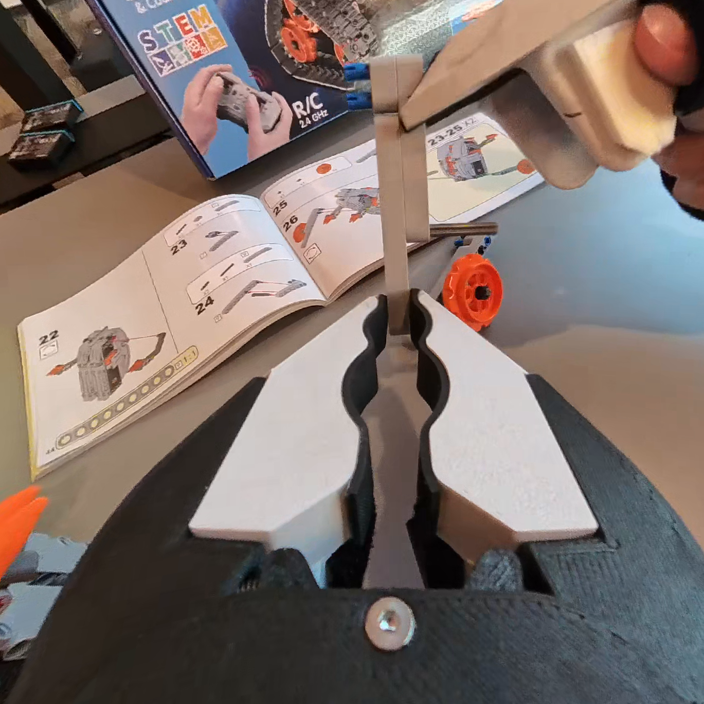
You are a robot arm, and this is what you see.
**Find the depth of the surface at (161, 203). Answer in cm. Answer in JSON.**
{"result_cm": 35.5}

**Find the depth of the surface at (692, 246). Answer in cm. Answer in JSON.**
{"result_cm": 20.6}

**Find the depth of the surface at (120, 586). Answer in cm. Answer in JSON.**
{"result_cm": 6.4}

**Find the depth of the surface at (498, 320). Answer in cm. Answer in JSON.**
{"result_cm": 21.8}

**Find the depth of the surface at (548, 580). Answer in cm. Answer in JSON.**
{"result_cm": 5.6}

